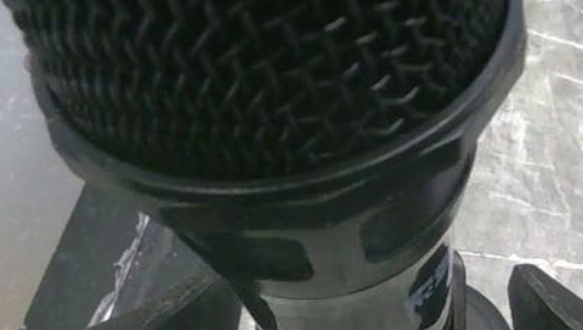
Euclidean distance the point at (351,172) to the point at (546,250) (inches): 12.8
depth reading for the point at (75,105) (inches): 2.7
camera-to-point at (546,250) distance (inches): 13.8
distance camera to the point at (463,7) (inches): 2.4
